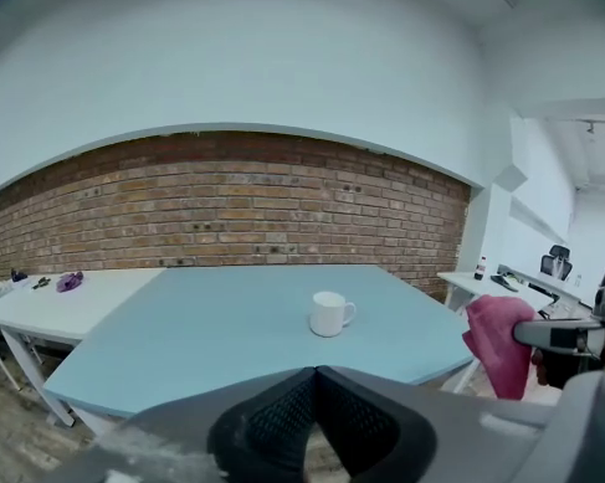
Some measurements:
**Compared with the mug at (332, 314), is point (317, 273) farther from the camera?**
Yes

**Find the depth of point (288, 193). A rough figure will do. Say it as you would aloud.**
Nine hundred fifty-seven millimetres

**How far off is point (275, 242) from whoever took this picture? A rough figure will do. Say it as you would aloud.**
Nine hundred eighty-three millimetres

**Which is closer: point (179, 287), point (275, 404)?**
Point (275, 404)

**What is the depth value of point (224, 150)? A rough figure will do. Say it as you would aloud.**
Eight hundred fifty-nine millimetres

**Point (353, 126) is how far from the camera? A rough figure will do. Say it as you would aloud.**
Eight hundred thirty-three millimetres

